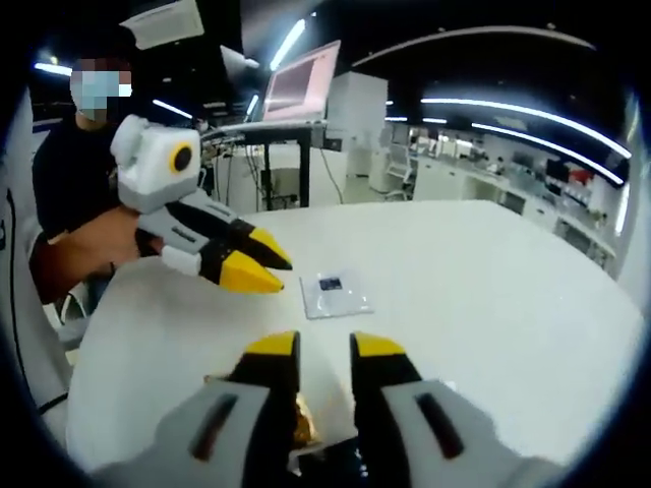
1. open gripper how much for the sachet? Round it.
7 centimetres
